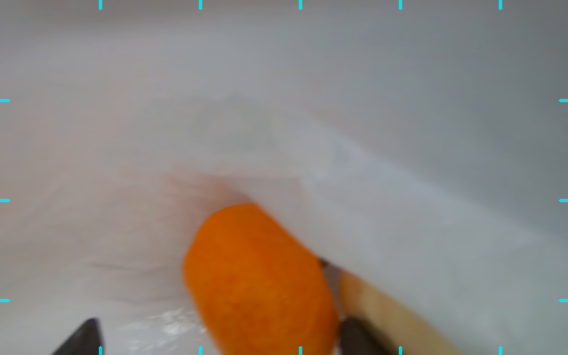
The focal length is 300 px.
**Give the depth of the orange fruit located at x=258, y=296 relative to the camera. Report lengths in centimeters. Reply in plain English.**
I'd say 9.4 cm.

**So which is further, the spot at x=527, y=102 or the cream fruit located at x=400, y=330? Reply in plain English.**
The spot at x=527, y=102 is deeper.

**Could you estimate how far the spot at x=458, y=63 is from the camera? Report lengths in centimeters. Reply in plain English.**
14.9 cm or so.

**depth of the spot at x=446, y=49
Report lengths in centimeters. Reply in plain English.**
It's roughly 15.1 cm from the lens.

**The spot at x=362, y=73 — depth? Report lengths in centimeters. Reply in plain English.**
That's 15.6 cm.

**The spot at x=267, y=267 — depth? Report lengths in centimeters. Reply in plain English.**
9.7 cm, roughly.

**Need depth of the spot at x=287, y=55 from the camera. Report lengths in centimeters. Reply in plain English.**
It's 16.4 cm away.

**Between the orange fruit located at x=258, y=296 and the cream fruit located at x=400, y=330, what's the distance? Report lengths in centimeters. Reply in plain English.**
Best guess: 3.8 cm.

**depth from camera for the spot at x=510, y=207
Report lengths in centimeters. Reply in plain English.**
Roughly 14.0 cm from the viewpoint.

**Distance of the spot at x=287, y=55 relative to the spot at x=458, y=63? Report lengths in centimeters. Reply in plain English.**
My estimate is 7.6 cm.

